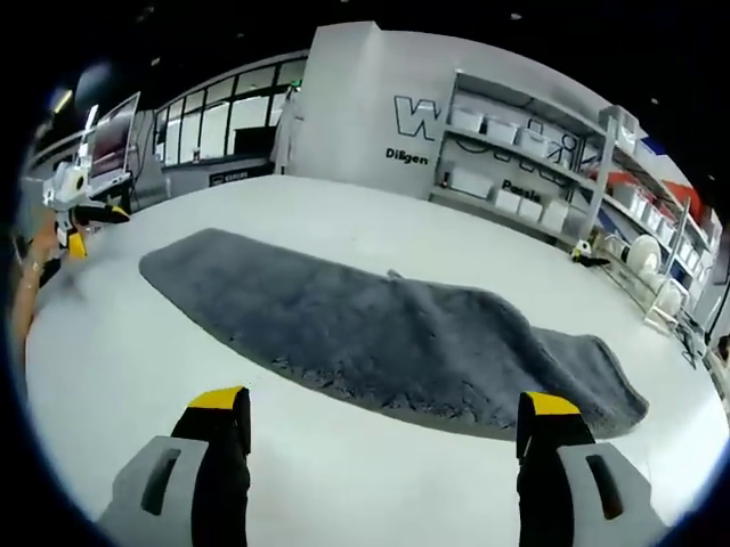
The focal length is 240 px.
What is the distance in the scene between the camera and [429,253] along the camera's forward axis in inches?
17.13

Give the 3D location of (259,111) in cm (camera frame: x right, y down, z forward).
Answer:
(-192.4, -281.4, 280.2)

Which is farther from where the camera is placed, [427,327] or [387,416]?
[427,327]

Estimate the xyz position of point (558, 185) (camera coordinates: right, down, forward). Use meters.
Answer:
(1.931, -1.069, 1.897)

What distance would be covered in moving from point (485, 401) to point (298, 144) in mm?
2956

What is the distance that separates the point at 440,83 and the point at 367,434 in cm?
284.0

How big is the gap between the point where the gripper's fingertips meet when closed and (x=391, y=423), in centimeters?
4.9

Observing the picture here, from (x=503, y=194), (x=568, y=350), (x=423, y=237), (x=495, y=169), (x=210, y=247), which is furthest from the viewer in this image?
(x=495, y=169)

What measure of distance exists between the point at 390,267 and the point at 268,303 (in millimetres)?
191

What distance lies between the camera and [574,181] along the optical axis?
1.76 meters

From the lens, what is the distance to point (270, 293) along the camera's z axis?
0.24 meters

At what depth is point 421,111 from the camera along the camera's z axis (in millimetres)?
2020

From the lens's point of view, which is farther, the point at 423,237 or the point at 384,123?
the point at 384,123

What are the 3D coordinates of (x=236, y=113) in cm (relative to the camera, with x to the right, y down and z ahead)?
(-247.0, -299.1, 286.4)

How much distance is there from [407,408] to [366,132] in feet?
8.93

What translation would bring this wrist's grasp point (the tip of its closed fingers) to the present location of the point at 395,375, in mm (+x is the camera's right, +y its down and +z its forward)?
(2, 16, 52)

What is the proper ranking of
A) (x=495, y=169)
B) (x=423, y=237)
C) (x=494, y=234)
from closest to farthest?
(x=423, y=237)
(x=494, y=234)
(x=495, y=169)

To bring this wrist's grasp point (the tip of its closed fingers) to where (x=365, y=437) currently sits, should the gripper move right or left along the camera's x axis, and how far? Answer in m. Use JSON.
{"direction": "left", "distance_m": 0.020}

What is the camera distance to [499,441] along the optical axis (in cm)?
14.1

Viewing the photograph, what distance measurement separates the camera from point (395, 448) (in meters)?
0.13

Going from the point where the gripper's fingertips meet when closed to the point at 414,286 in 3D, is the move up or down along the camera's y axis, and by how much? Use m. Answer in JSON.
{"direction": "up", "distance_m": 0.053}

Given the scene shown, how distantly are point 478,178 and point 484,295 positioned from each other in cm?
210.3

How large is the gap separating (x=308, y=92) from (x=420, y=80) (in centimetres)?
124.3

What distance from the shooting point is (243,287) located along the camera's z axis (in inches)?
9.43

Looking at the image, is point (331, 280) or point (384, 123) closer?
point (331, 280)

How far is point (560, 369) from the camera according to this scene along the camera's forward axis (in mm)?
183

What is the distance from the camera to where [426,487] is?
11.0cm
